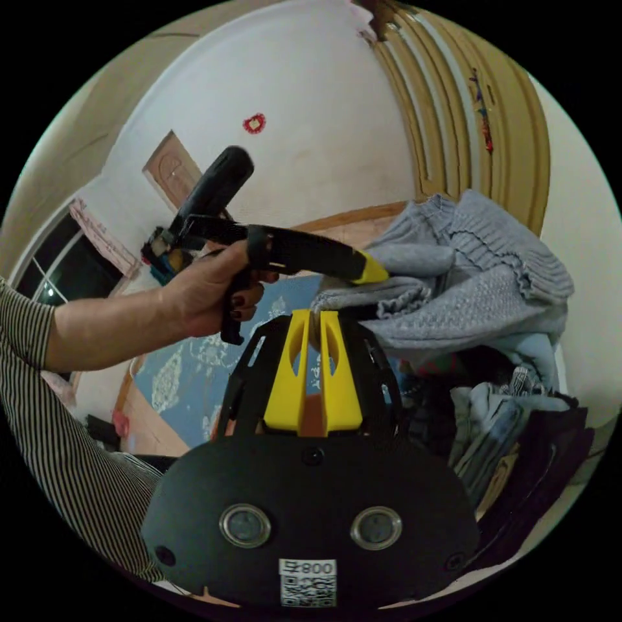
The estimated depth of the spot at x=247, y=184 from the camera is 234 cm.
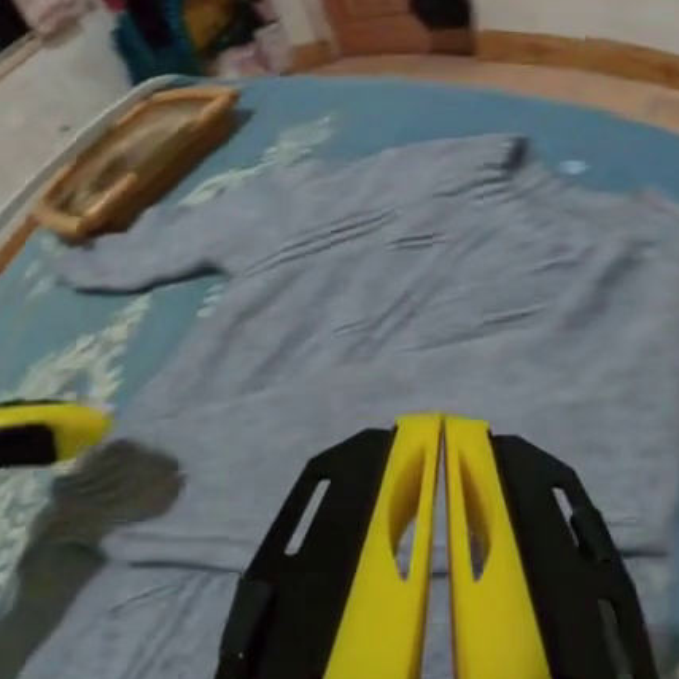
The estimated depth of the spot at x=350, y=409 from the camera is 38 cm.
